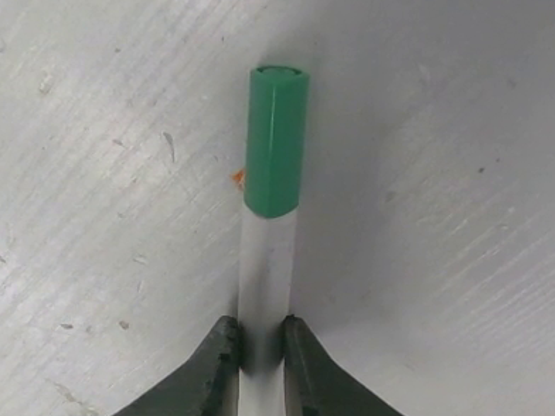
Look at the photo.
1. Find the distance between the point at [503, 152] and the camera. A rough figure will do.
12 cm
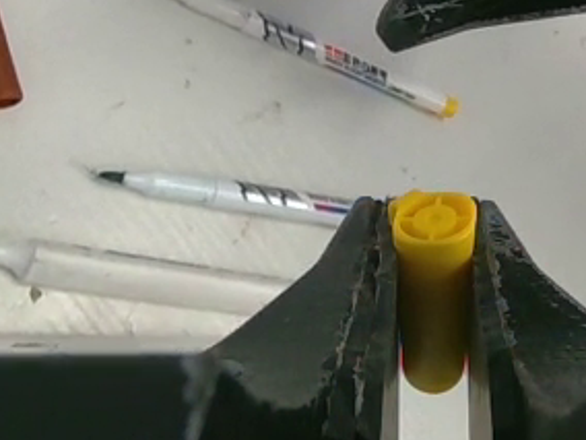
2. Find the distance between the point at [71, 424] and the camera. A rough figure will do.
4 cm
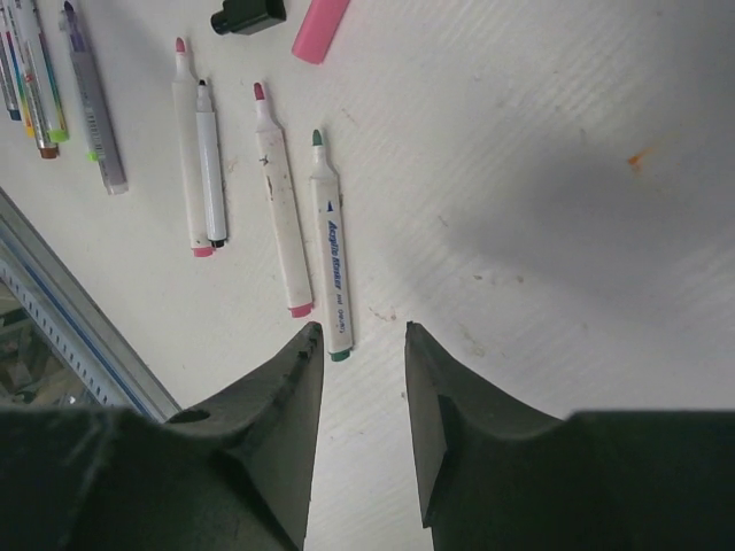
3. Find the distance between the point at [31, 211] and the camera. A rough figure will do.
36 cm
